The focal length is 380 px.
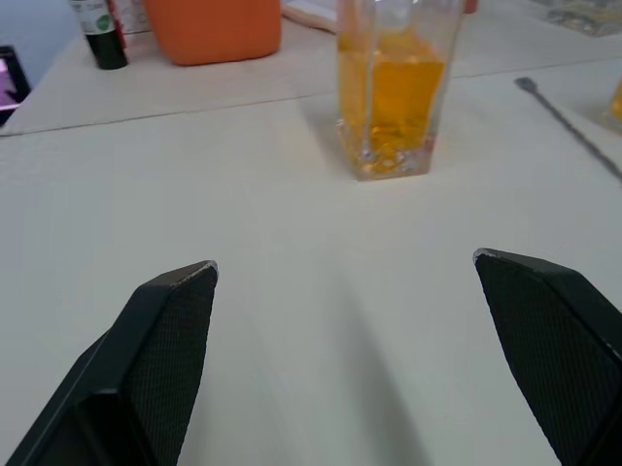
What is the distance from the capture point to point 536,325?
76 millimetres

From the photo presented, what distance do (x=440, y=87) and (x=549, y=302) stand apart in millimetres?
210

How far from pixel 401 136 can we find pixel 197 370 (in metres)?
0.22

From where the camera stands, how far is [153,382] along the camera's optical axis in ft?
0.20

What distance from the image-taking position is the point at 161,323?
66mm

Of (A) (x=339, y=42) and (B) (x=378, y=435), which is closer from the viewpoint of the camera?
(B) (x=378, y=435)

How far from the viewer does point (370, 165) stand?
27.0cm

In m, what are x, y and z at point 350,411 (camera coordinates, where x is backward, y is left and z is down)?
(-0.154, -0.016, 0.073)

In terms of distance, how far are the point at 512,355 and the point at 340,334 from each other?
0.339 feet

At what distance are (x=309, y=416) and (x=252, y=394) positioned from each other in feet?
0.08

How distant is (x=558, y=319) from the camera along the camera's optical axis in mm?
69

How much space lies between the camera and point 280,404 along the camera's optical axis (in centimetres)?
15.6

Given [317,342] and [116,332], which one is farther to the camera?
[317,342]

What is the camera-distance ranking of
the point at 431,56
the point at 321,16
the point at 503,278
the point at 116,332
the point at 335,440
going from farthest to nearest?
the point at 321,16
the point at 431,56
the point at 335,440
the point at 503,278
the point at 116,332

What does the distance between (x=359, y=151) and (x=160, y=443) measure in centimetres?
23.2

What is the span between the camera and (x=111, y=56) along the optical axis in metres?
0.46

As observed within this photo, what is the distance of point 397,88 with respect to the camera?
0.24 m

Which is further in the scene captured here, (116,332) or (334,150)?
(334,150)

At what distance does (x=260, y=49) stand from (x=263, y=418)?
1.419 feet

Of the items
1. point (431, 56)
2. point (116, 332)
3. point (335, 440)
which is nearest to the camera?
point (116, 332)

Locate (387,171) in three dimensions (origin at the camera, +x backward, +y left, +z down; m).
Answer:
(-0.274, -0.055, -0.041)

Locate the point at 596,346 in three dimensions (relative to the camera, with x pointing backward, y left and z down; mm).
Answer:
(-60, -45, 19)

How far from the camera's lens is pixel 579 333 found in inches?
2.50
